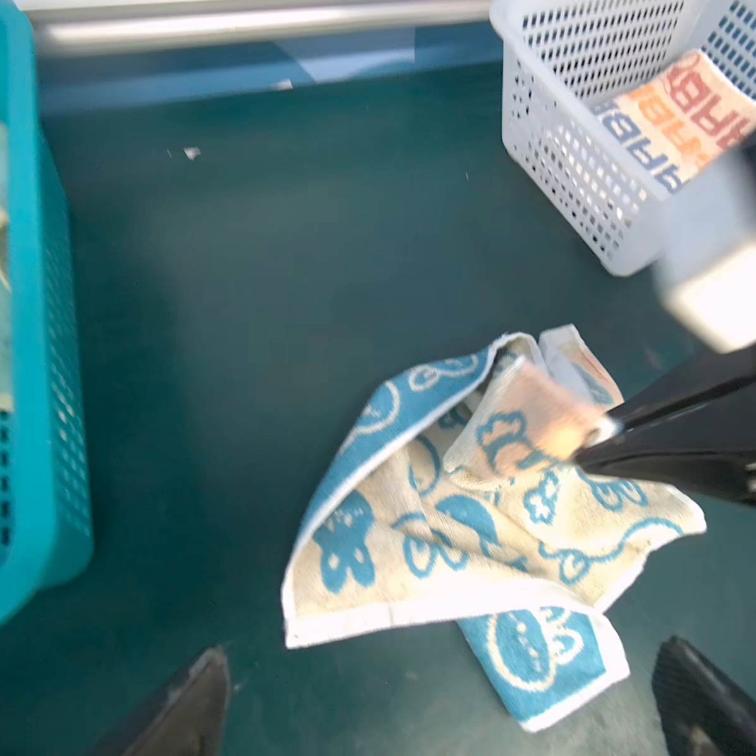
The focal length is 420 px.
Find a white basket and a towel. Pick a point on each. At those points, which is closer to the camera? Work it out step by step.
White basket: at (581, 48), depth ≈ 42.3 cm
Towel: at (455, 523), depth ≈ 28.4 cm
Compare the depths: 28.4 < 42.3
Answer: towel
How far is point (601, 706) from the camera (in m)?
0.262
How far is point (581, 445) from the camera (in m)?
0.179
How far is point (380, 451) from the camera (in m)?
0.271
